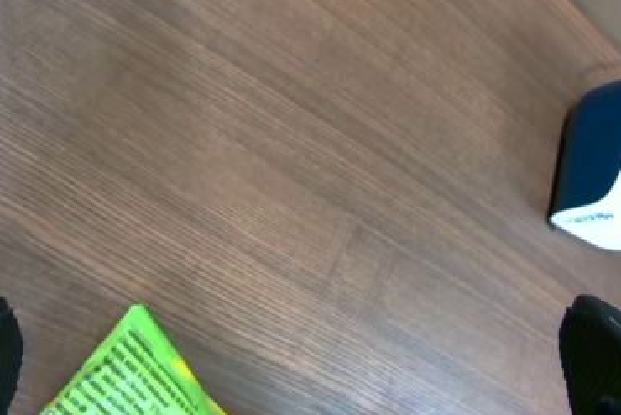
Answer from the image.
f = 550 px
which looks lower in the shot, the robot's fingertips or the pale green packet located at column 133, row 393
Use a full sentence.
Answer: In the shot, the pale green packet located at column 133, row 393 appears lower than the robot's fingertips.
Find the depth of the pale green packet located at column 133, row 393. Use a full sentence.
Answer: From the viewpoint of this photo, the pale green packet located at column 133, row 393 is 23.1 cm away.
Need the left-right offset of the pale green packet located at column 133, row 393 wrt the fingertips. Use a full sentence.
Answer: The off-center distance of the pale green packet located at column 133, row 393 from the gripper centerline is 6.8 cm left.
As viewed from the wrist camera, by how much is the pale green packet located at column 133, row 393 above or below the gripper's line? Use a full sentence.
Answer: In the eye-in-hand camera, the up/down gap between the gripper's aim and the pale green packet located at column 133, row 393 is 12.8 cm down.
